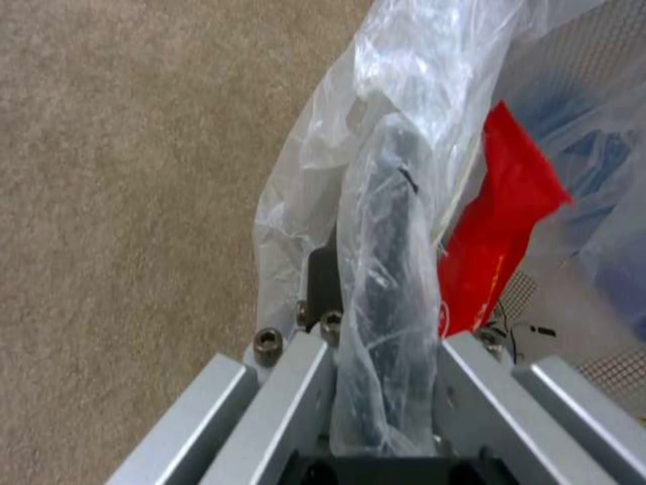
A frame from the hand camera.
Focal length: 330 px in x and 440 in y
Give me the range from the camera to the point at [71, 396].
The point at [71, 396] sits about 271 millimetres away.
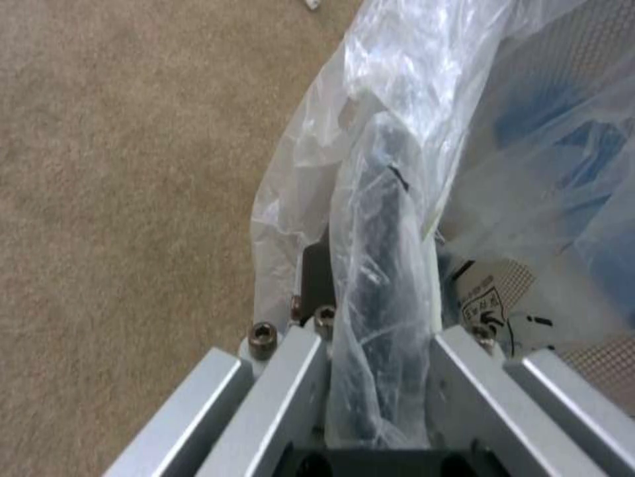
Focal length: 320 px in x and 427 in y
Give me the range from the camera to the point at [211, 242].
The point at [211, 242] sits about 402 millimetres away.
